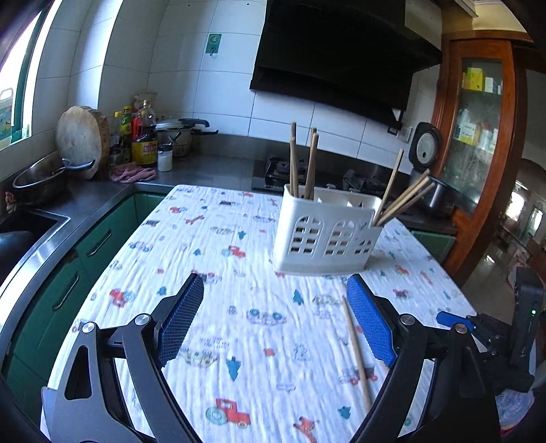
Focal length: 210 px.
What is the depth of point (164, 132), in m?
0.82
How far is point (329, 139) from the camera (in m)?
1.13
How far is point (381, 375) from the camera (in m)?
0.20
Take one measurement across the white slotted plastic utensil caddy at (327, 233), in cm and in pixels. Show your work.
Actual size ≈ 15.6 cm
Endpoints: (324, 274), (332, 189)
Size in the image = √((332 − 324)² + (274 − 189)²) = 85 px
